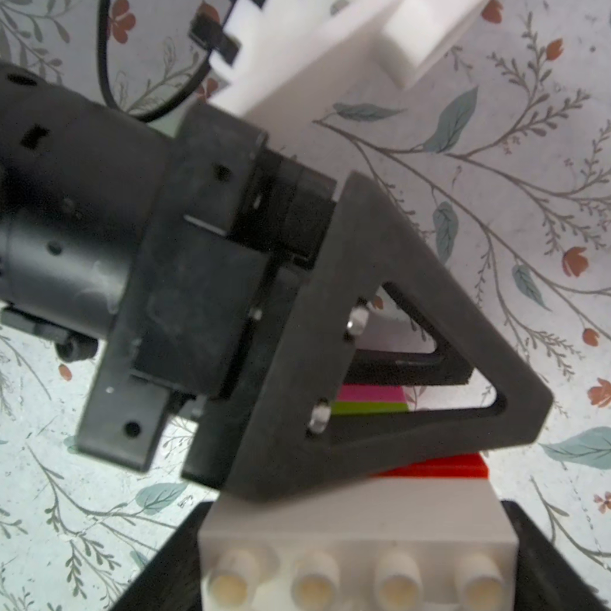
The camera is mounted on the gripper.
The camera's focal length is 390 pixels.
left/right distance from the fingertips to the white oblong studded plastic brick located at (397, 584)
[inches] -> right 0.3
